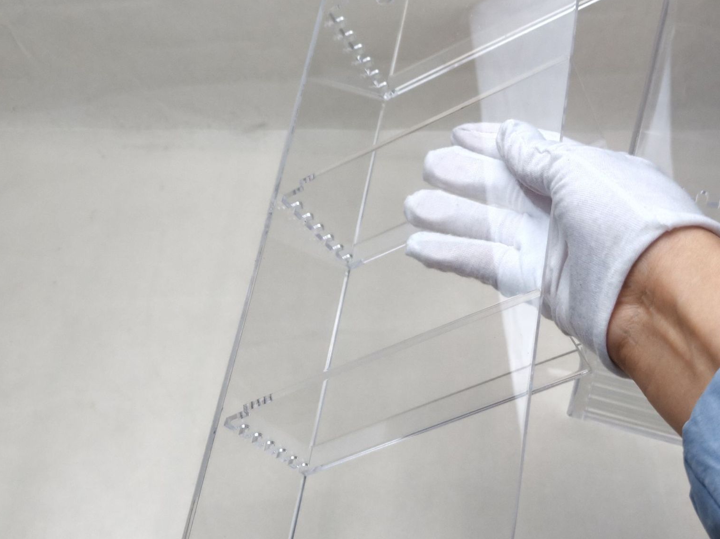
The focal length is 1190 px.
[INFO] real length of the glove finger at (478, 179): 0.077 metres
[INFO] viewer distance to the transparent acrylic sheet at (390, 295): 0.760 metres
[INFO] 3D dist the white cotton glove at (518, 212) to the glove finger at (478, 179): 0.031 metres
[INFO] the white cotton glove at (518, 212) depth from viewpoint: 0.686 metres
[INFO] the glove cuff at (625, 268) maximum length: 0.086 metres
